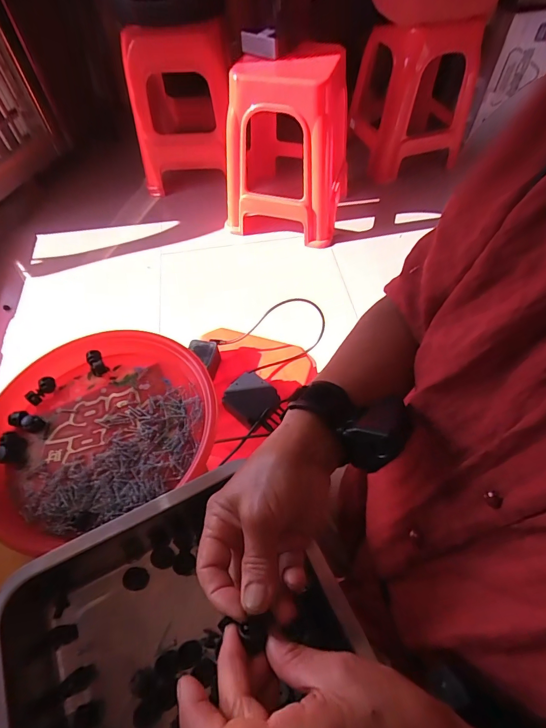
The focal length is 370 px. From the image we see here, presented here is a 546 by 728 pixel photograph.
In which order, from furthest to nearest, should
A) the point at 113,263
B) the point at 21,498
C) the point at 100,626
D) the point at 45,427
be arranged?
the point at 113,263 → the point at 45,427 → the point at 21,498 → the point at 100,626

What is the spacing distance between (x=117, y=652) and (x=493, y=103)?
7.410 feet

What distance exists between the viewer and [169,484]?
14.02 inches

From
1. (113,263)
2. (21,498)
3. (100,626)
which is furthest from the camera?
(113,263)

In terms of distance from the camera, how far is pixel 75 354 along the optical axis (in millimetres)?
435

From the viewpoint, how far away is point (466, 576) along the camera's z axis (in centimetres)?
25.3

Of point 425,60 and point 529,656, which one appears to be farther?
point 425,60

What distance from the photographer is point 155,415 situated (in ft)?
1.316

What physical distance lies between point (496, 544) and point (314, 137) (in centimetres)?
121.9

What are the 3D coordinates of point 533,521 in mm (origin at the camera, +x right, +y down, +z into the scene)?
(143, 86, 203)

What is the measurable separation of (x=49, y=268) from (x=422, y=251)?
1.335 metres

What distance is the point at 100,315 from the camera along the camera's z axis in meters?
1.378

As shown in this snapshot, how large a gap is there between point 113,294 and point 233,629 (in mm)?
1333

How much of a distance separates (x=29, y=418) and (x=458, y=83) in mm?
2333

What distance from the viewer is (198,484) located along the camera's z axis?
12.41 inches

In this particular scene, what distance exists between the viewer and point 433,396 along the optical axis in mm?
265

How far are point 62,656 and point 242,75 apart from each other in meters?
1.265

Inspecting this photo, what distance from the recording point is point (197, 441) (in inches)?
14.99

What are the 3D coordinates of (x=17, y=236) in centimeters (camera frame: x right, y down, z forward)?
(-101.3, -50.5, 147.2)

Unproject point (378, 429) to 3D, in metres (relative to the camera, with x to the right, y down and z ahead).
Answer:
(0.069, 0.043, 0.243)

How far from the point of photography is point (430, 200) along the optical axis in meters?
1.693

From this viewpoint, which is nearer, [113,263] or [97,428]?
[97,428]

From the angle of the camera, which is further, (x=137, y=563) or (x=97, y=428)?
(x=97, y=428)
